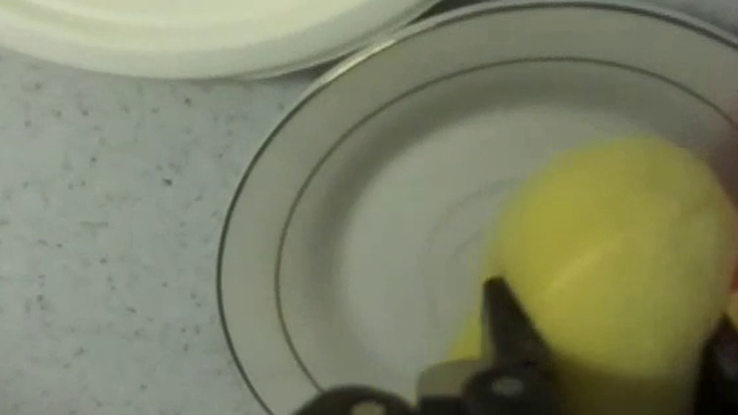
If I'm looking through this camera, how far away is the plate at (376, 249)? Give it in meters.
Around 0.243 meters
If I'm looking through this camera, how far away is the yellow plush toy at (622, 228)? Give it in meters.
Around 0.145 meters
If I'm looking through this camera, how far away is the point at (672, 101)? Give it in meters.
Around 0.212 meters
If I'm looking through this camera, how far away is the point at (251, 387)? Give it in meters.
Around 0.258 meters
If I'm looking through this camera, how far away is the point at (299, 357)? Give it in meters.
Around 0.254 meters
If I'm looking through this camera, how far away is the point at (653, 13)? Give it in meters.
Around 0.197 meters
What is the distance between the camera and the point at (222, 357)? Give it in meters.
Around 0.272 meters
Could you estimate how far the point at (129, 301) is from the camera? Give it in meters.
Around 0.262 meters
